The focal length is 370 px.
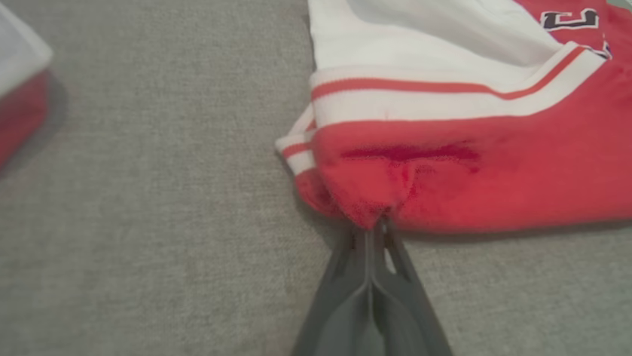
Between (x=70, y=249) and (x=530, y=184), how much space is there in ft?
0.44

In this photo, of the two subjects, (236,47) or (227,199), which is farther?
(236,47)

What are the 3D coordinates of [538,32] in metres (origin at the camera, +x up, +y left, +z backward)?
(0.068, -0.103, -0.159)

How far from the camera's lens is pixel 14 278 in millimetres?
92

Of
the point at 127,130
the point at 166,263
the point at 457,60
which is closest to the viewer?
the point at 166,263

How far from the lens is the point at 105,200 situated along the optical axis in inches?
4.17

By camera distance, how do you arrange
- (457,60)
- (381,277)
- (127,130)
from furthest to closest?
1. (457,60)
2. (127,130)
3. (381,277)

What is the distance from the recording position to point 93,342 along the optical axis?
0.283 ft

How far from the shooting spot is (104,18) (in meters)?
0.16

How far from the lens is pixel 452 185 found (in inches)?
4.36

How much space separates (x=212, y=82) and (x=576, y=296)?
0.14 m

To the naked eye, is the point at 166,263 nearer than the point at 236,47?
Yes

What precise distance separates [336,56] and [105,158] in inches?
3.54

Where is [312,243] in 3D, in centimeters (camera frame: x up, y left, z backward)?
(-1.8, 0.1, -10.6)

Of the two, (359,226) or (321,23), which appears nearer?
(359,226)

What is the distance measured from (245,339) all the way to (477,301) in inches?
2.46

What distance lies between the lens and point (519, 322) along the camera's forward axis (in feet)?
0.32

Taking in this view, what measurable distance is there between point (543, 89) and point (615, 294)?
0.278ft

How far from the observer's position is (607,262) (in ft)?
0.38

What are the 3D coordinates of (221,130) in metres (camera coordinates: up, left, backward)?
(0.015, 0.030, -0.126)

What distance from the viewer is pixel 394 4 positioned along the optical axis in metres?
0.16

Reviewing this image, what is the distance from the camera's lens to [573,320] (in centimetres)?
10.1

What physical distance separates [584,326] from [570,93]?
0.10 metres
